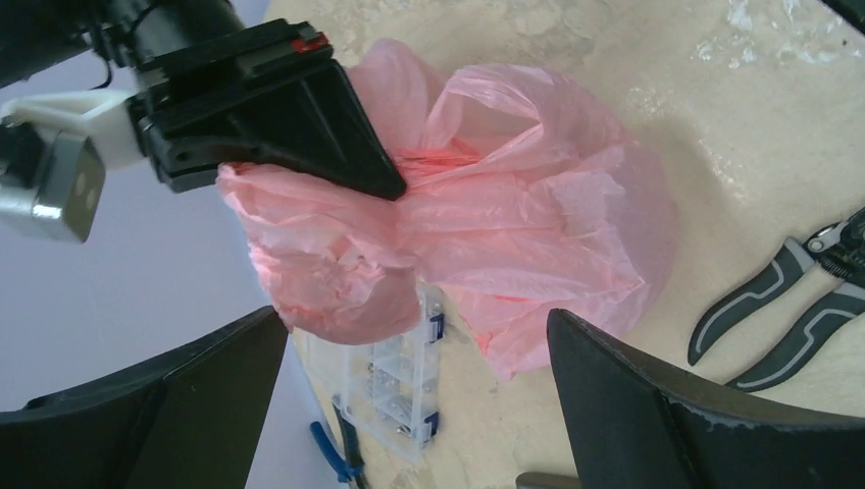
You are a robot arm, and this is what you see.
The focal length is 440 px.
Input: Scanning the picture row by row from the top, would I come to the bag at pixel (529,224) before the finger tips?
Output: Yes
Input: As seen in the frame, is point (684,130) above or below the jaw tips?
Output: Above
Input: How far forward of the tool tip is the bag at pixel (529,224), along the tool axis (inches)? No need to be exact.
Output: 3 inches
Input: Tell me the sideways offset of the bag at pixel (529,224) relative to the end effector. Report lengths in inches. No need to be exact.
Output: Right 2 inches
